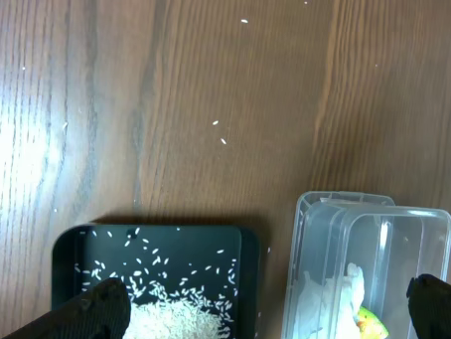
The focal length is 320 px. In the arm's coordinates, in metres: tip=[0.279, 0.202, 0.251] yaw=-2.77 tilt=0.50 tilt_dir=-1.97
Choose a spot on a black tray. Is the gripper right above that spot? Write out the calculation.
Black tray: at (188, 244)
Where the gripper would land: (177, 185)
Offset right in the picture ≈ 0.009 m
Offset up in the picture ≈ -0.064 m
Picture right, in the arm's axes = (cos(yaw), sin(yaw)) = (cos(-2.77), sin(-2.77)) = (-0.932, -0.363)
Picture up, in the arm's axes = (-sin(yaw), cos(yaw)) = (0.363, -0.932)
Move = offset right * picture right + offset up * picture up = 0.009 * (-0.932, -0.363) + (-0.064) * (0.363, -0.932) = (-0.032, 0.056) m
Goal = tip + move = (0.279, 0.202) + (-0.032, 0.056) = (0.247, 0.258) m
Length of the move = sqrt((-0.032)^2 + 0.056^2) = 0.064 m
Lined up (within 0.02 m)? 0.064 >= 0.02, so no
